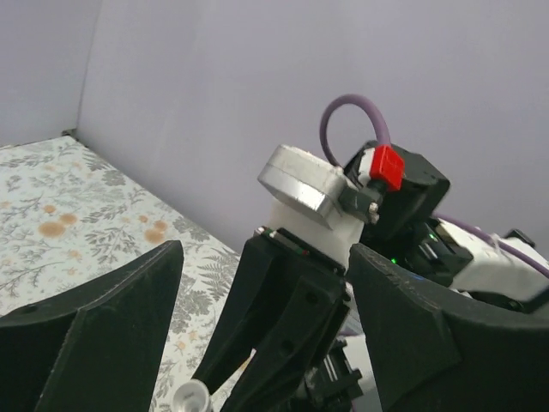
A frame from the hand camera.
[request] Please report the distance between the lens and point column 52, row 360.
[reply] about 6 cm
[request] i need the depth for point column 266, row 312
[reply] about 21 cm
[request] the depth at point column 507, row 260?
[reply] about 35 cm
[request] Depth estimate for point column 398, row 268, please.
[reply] about 11 cm
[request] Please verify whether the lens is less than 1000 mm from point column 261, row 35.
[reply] yes
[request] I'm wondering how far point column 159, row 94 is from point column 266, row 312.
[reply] about 67 cm
